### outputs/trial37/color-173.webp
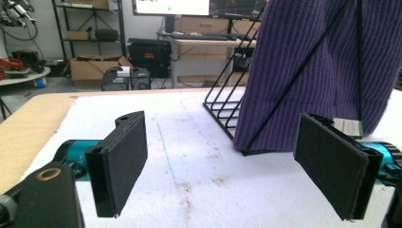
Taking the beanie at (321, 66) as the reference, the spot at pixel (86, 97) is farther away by sixteen centimetres.
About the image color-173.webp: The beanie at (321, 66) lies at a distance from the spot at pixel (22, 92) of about two hundred sixty-eight centimetres.
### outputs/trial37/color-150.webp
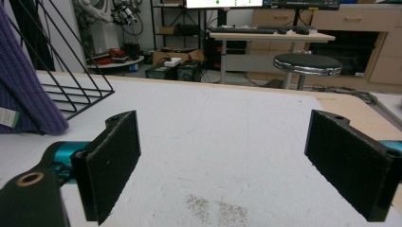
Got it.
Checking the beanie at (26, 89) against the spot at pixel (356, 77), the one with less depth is the beanie at (26, 89).
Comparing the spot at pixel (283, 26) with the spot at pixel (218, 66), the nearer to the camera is the spot at pixel (283, 26).
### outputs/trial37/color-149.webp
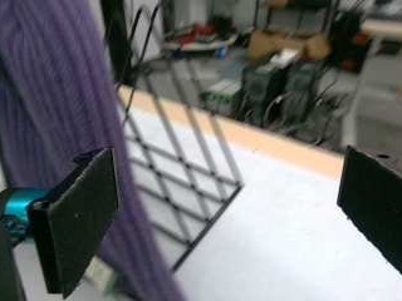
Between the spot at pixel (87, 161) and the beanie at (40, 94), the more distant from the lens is the beanie at (40, 94).
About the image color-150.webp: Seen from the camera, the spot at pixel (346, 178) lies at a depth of eight centimetres.
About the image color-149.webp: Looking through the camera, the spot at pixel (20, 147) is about nineteen centimetres away.
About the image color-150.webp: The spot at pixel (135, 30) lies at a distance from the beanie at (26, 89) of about three hundred thirty-seven centimetres.
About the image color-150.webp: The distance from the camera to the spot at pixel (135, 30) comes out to three hundred twenty-four centimetres.
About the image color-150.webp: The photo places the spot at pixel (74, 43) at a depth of two hundred fourteen centimetres.
